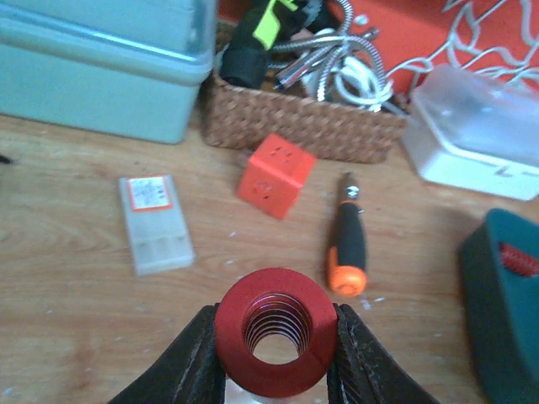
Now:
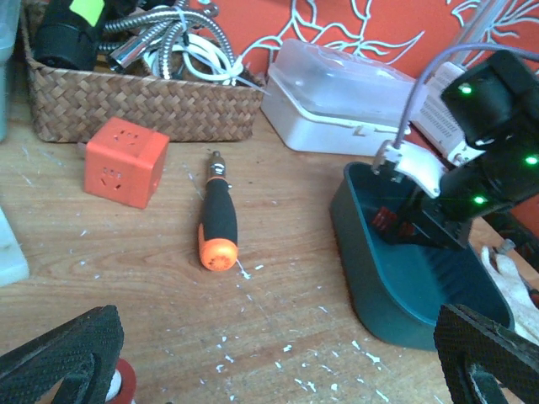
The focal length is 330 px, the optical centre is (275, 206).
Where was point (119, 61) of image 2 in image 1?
[283, 81]
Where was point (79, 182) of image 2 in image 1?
[232, 185]
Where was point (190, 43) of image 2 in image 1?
[346, 65]
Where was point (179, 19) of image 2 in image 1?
[341, 44]
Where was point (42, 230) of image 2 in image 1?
[202, 225]
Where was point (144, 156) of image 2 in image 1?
[295, 176]
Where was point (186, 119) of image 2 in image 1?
[329, 139]
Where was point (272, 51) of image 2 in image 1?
[418, 74]
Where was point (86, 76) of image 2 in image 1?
[256, 94]
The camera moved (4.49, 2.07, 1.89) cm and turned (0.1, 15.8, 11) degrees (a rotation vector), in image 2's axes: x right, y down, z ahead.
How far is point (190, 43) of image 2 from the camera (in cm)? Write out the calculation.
Match in image 1: (346, 65)
Lens distortion: small
With the camera's turn undone = (346, 65) rotated by (-0.1, -15.8, -11) degrees = (227, 65)
Parallax in x = 227 - 190 = 37 px
Pixels from centre = 227 - 275 = -48 px
Depth = (focal length * move right - pixels from centre * move ahead) / parallax = (330 * 4.49 - (-48) * 1.89) / 37 = (1481.7 - (-90.72)) / 37 = 1572.42 / 37 = 42.5 cm
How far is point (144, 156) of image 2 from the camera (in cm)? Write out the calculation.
Match in image 1: (295, 176)
Lens distortion: small
With the camera's turn undone = (295, 176) rotated by (-0.1, -15.8, -11) degrees = (197, 181)
Parallax in x = 197 - 144 = 53 px
Pixels from centre = 197 - 275 = -78 px
Depth = (focal length * move right - pixels from centre * move ahead) / parallax = (330 * 4.49 - (-78) * 1.89) / 53 = (1481.7 - (-147.42)) / 53 = 1629.12 / 53 = 30.7 cm
